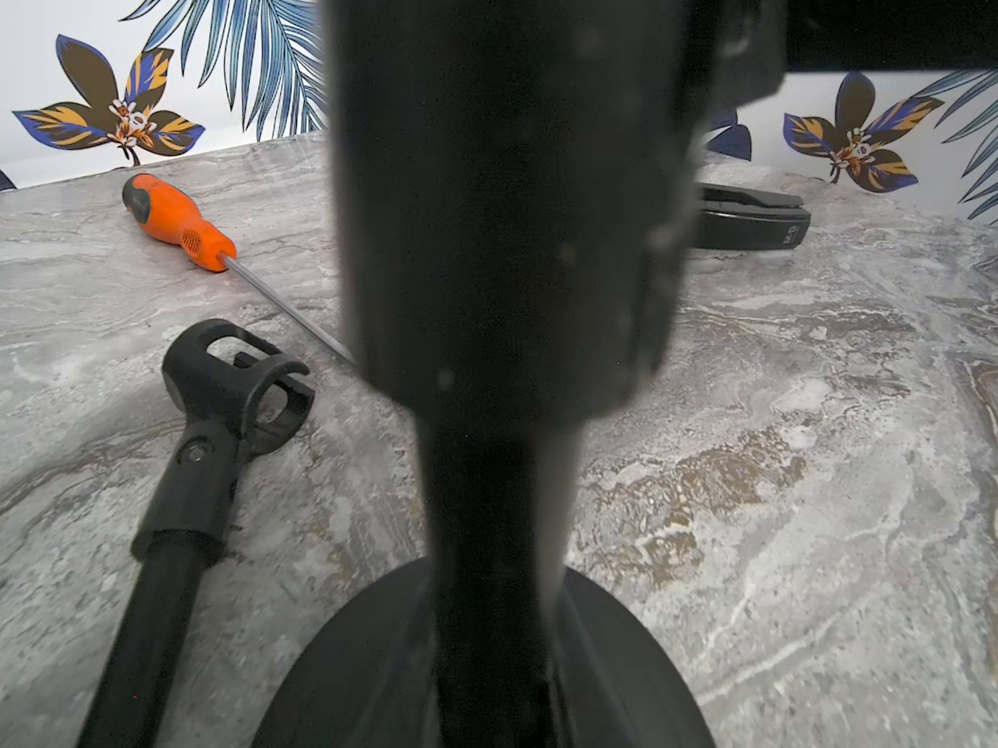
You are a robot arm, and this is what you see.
Which way, up or down in its own camera frame, should the end effector shift to point directly at the screwdriver seen at (x=180, y=224)? Format: JSON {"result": "up"}
What's the remaining forward stroke to the screwdriver seen at (x=180, y=224)? In centimetres, please. Format: JSON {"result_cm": 23}
Which way should I jog the tool to line it up with the screwdriver seen at (x=180, y=224), left or right? Format: JSON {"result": "left"}
if the hand moves 10cm straight ahead, does it still fall short of the microphone clip seen at (x=233, y=388)
Format: JSON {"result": false}
The pole seen at (x=166, y=599) closer than 20cm to the fingertips? Format: JSON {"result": true}
For alignment with the microphone clip seen at (x=233, y=388), what lateral step should the arm take? In centimetres, please. Format: JSON Positive means left. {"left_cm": 9}
